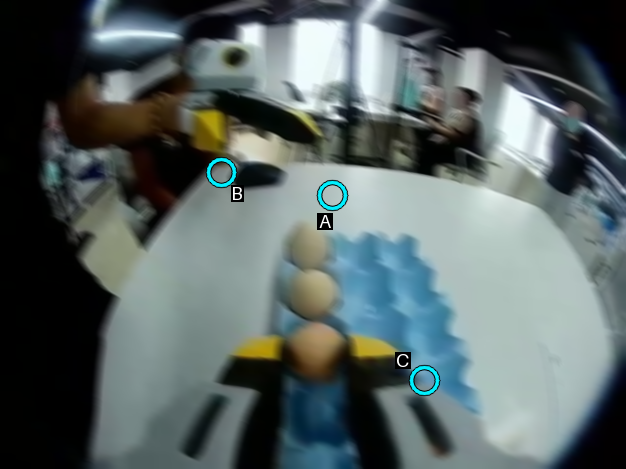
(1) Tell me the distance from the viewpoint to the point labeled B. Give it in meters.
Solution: 0.406 meters
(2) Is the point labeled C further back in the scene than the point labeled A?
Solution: no
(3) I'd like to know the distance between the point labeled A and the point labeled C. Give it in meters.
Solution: 0.295 meters
